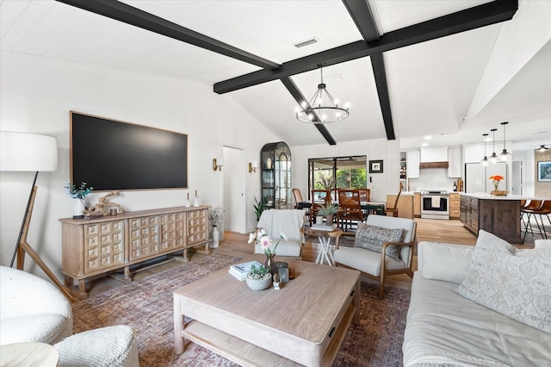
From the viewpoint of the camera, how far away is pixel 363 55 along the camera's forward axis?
348cm

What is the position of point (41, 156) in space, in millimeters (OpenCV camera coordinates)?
(-2238, -260, 2303)

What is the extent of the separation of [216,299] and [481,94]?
481 cm

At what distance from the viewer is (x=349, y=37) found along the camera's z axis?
3283 millimetres

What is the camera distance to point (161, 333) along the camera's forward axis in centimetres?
200

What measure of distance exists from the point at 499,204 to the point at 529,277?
14.7ft

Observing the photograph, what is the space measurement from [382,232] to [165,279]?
9.12 ft

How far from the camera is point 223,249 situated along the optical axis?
4.46 meters

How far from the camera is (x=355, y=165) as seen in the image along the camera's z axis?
7332mm

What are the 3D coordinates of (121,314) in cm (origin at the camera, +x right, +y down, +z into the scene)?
(-147, 124, 229)

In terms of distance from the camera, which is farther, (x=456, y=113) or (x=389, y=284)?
(x=456, y=113)

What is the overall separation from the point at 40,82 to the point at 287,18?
2852mm

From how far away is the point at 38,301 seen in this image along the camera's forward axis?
1.54 meters

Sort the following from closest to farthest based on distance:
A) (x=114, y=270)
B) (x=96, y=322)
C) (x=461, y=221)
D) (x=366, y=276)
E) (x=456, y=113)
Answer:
1. (x=96, y=322)
2. (x=366, y=276)
3. (x=114, y=270)
4. (x=456, y=113)
5. (x=461, y=221)

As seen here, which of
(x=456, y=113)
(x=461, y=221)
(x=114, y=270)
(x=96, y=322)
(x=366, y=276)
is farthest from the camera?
(x=461, y=221)

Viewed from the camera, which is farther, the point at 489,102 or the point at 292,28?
the point at 489,102

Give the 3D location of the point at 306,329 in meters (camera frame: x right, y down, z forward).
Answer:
(0.17, 0.81, 1.33)

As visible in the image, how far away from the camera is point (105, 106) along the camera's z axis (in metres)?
3.25

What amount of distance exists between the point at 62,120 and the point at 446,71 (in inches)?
214

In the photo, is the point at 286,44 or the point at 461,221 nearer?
the point at 286,44

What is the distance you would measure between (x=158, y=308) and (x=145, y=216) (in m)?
1.30

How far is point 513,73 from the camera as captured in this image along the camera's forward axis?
2607 mm

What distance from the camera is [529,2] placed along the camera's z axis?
7.66 ft
